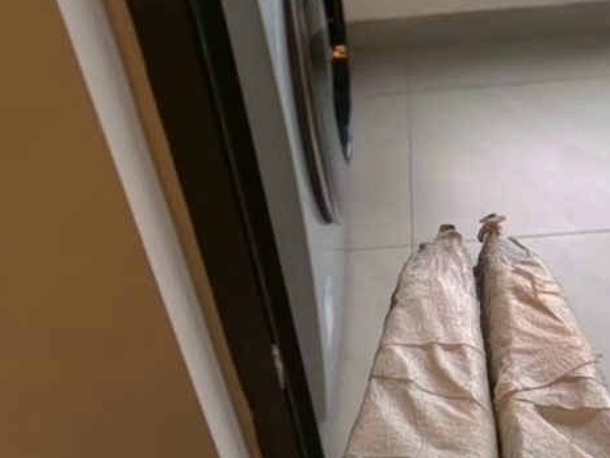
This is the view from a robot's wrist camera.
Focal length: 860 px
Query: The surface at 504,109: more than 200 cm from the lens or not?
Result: no
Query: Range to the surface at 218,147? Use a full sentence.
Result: From the viewpoint of this photo, the surface at 218,147 is 53.2 cm away.
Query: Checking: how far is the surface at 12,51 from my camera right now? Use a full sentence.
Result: In this image, the depth of the surface at 12,51 is roughly 41.6 cm.
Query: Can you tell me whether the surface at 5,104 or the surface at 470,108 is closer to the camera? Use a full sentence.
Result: Of the surface at 5,104 and the surface at 470,108, the lower depth value goes to the surface at 5,104.
